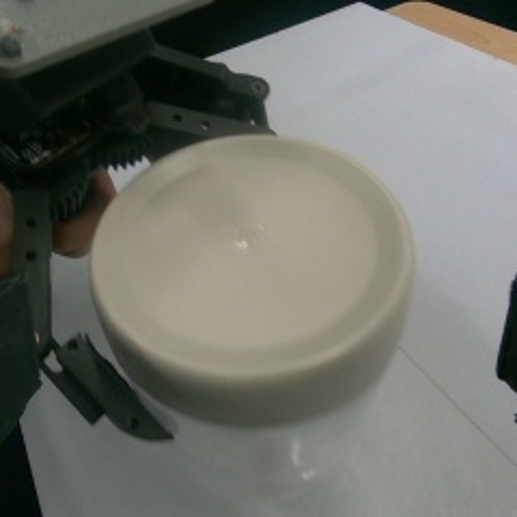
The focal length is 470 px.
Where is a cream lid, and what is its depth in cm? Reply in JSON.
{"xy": [253, 248], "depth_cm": 11.3}
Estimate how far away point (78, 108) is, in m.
0.140
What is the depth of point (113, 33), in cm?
10.2
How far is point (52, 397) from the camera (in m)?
0.264
